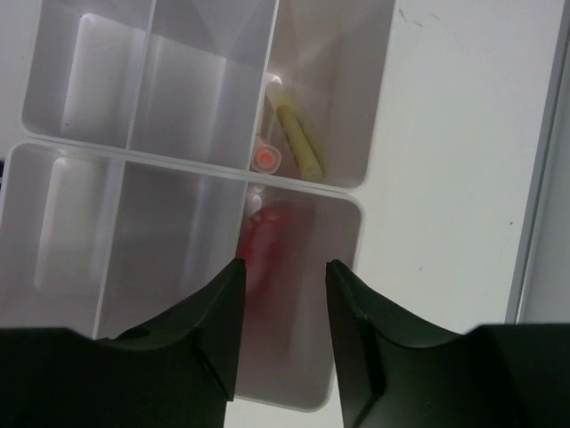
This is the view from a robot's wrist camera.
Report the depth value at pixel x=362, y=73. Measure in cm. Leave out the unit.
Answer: 16.4
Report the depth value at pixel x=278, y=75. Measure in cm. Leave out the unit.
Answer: 26.1
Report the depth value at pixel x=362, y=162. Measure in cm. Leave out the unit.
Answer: 15.3
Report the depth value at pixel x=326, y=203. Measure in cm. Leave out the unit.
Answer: 16.7
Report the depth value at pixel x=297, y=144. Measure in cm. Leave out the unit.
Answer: 19.6
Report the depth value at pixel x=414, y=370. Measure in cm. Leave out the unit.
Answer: 5.1
